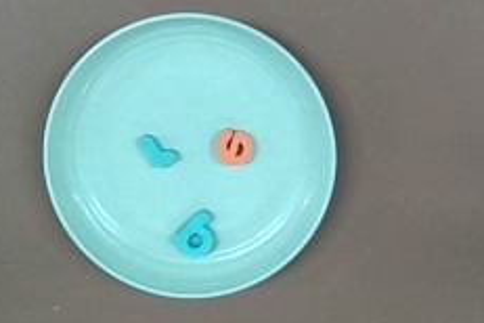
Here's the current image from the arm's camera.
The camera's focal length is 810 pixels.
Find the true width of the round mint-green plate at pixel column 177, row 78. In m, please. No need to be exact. Approx. 0.20 m
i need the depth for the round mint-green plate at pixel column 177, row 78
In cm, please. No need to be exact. Approx. 56 cm
